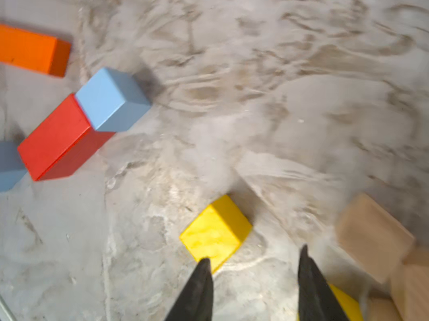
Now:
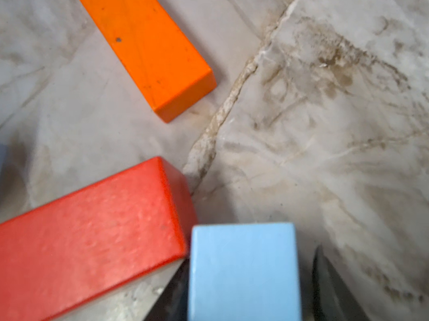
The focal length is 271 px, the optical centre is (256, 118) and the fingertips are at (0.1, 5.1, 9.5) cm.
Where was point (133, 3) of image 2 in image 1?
[7, 37]
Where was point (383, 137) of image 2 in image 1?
[150, 4]
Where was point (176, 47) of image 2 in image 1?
[37, 41]
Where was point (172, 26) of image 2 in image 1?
[29, 33]
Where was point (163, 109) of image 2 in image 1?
[54, 71]
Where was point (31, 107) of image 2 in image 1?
[9, 120]
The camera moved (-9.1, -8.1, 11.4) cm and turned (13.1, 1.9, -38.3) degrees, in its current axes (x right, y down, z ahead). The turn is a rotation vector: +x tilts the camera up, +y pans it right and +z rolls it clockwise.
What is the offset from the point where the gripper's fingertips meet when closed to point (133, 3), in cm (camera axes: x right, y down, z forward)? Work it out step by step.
Same point in image 1: (7, 37)
Lens distortion: small, but non-square pixels can throw off triangulation
Estimated depth ≈ 12.6 cm
Right of the camera ≈ -5.7 cm
Down from the camera ≈ -5.0 cm
From the fingertips = (right, down, depth) - fingertips = (-5.7, -5.0, 12.6) - (0.1, 5.1, 9.5) = (-5.8, -10.1, 3.1) cm
If I closed now, would that point be between the fingertips? no
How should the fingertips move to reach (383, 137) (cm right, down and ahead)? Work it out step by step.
Same point in image 1: (150, 4)
Lens distortion: small
With the camera's turn undone = (150, 4) rotated by (-13.1, -1.9, 38.3) degrees = (217, 27)
Shift in x = 217 - 383 = -166 px
Pixels from centre = 217 - 256 = -39 px
Depth = (focal length × move right - pixels from centre × move ahead) / shift = (271 × (-9.1) - (-39) × 11.4) / (-166) = (-2466.1 - (-444.6)) / (-166) = -2021.5 / (-166) = 12.2 cm
Right of the camera = (x - centre x) × depth / focal length = (383 - 256) × 12.2 / 271 = 5.7 cm
Down from the camera = (y - centre y) × depth / focal length = (137 - 118) × 12.2 / 271 = 0.9 cm
From the fingertips = (right, down, depth) - fingertips = (5.7, 0.9, 12.2) - (0.1, 5.1, 9.5) = (5.6, -4.2, 2.7) cm
If I closed now, would that point be between the fingertips? no
